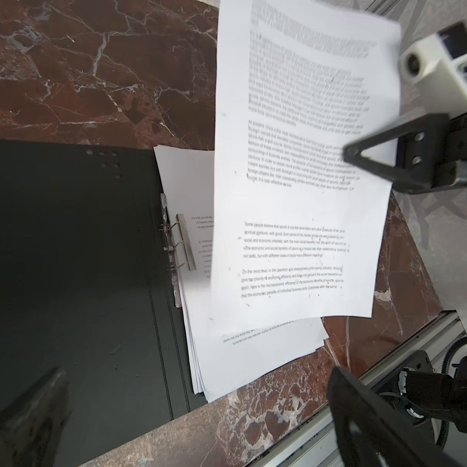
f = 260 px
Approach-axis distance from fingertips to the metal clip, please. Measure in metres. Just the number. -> 0.217
